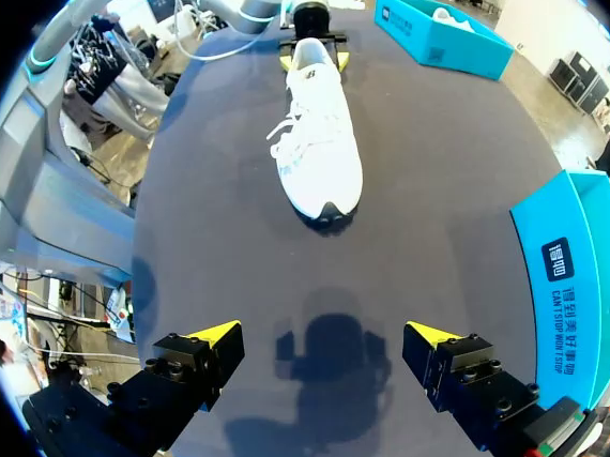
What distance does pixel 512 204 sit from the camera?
0.844 ft

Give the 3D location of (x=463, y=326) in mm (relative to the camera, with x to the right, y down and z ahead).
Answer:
(202, 124, 215)

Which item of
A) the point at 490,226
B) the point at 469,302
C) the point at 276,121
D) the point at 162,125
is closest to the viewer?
the point at 469,302

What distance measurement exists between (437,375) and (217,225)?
30.4cm

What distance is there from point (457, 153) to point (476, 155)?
45 millimetres

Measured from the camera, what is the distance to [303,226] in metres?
0.287

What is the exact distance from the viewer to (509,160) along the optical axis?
0.285 metres

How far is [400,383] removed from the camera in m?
0.205

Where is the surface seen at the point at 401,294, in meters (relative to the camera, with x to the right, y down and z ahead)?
(0.115, 0.079, 0.243)

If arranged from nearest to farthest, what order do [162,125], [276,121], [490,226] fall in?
[490,226] < [276,121] < [162,125]

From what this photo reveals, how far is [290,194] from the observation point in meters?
0.257

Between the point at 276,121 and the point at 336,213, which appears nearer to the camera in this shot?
the point at 336,213

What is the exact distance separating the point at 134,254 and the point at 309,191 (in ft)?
1.060

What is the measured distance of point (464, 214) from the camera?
0.867 ft

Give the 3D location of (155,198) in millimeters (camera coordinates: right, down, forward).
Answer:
(-270, -58, 340)

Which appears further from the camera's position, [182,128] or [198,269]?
[182,128]

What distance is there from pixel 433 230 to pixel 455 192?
7.9 cm

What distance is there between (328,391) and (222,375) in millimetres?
199

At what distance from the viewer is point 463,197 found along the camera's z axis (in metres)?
0.273

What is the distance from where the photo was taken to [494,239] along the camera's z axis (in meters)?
0.245

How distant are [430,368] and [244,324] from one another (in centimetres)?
23.4

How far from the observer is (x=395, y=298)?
0.243m

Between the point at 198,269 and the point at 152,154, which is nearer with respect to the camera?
the point at 198,269
